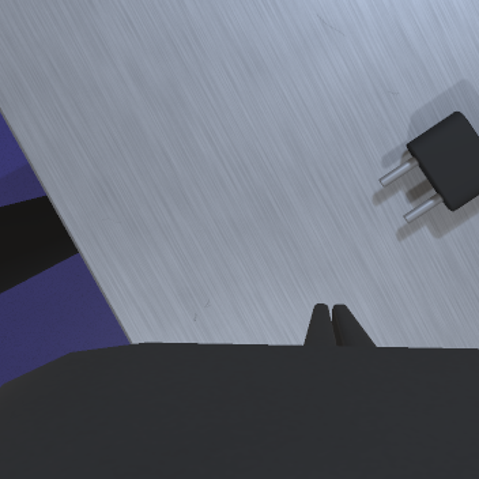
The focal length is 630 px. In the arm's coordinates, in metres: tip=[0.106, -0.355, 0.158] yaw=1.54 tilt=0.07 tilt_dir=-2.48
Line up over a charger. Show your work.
Charger: at (449, 165)
Spot straight below the gripper: (323, 232)
Gap right in the picture ~ 0.052 m
Gap up in the picture ~ 0.033 m
Picture right, in the arm's axes = (cos(yaw), sin(yaw)) = (cos(1.54), sin(1.54)) = (0.031, 1.000)
Picture up, in the arm's axes = (-sin(yaw), cos(yaw)) = (-1.000, 0.031)
Move = gap right * picture right + gap up * picture up = 0.052 * (0.031, 1.000) + 0.033 * (-1.000, 0.031) = (-0.031, 0.053) m
Target = tip + move = (0.106, -0.355) + (-0.031, 0.053) = (0.075, -0.302) m
Distance to move = sqrt((-0.031)**2 + 0.053**2) = 0.061 m
Lined up already (within 0.02 m)? 0.061 >= 0.02, so no
